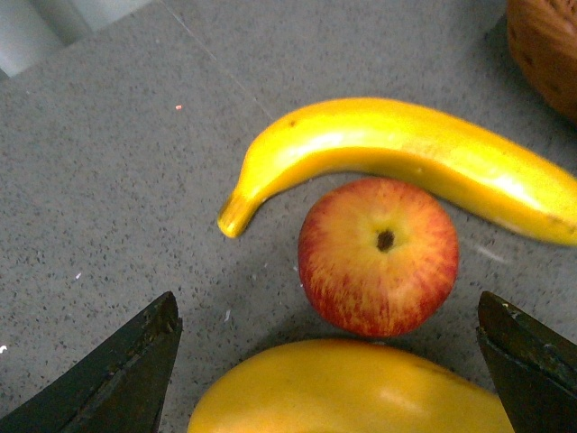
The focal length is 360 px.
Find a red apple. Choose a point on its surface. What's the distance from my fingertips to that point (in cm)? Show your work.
Where the fingertips would meet: pixel (319, 297), depth ~ 10.2 cm
Red apple: pixel (378, 255), depth ~ 13.7 cm
Forward = object depth - fingertip depth = 13.7 - 10.2 = 3.5 cm
Right of the fingertips ~ 2.5 cm
Down from the fingertips ~ -0.8 cm
Total distance = sqrt(forward**2 + right**2 + down**2) = sqrt(3.5**2 + 2.5**2 + (-0.8)**2) = 4.4 cm
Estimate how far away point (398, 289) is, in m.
0.131
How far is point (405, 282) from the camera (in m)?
0.131
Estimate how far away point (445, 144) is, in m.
0.180
